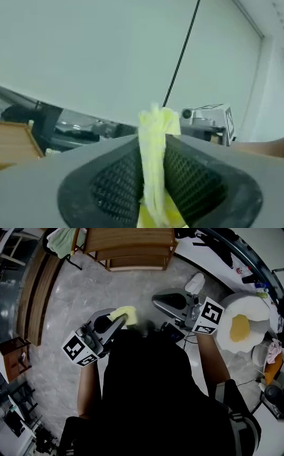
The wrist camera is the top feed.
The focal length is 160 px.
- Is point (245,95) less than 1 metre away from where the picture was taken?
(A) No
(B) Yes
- (A) No
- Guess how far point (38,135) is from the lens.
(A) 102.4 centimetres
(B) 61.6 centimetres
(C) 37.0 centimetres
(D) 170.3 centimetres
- (A) 102.4 centimetres
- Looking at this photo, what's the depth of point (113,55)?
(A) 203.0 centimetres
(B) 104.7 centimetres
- (B) 104.7 centimetres
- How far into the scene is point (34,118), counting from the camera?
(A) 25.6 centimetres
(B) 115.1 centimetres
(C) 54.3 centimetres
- (B) 115.1 centimetres
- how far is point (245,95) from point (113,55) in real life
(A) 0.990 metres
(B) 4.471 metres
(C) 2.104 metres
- (C) 2.104 metres
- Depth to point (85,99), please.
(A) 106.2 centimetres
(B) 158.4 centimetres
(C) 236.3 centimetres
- (A) 106.2 centimetres
